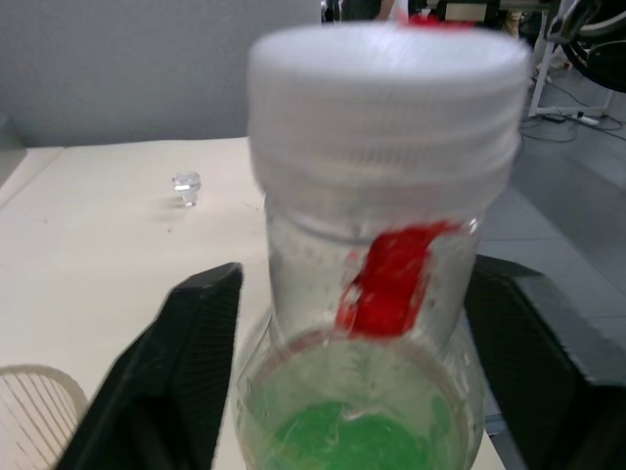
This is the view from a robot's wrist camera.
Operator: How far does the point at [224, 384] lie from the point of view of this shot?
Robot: 78 millimeters
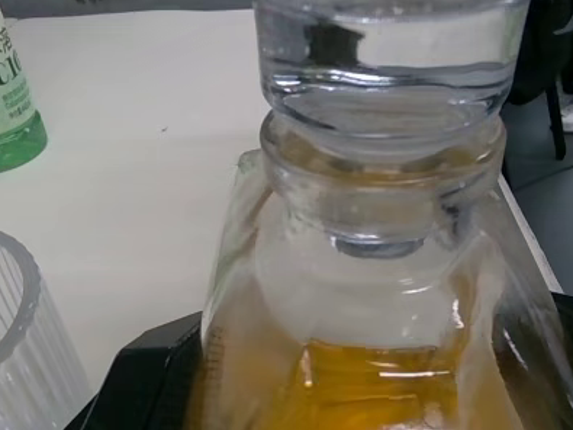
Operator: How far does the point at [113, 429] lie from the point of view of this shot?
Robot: 63 millimeters
